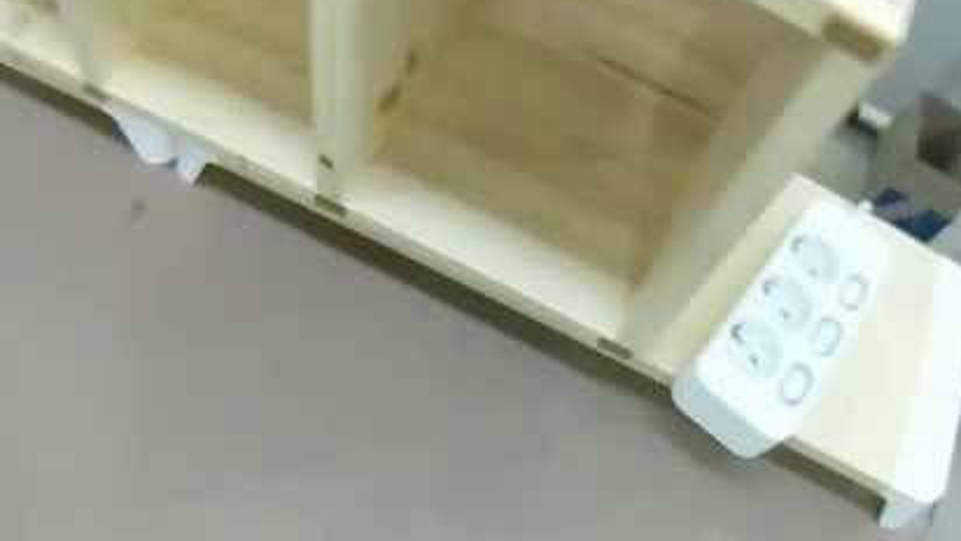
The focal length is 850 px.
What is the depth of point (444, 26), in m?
0.487
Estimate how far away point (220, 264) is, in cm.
52.3
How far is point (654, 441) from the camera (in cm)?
55.0
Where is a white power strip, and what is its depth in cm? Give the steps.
Position in the image: (754, 383)
Edges: (746, 292), (841, 364)
Size in pixels = √((841 − 746)² + (364 − 292)²) = 119 px
Physical size ≈ 7.2 cm
Distance = focal length × physical size ÷ size in pixels = 850 × 7.2 ÷ 119 = 51.4 cm
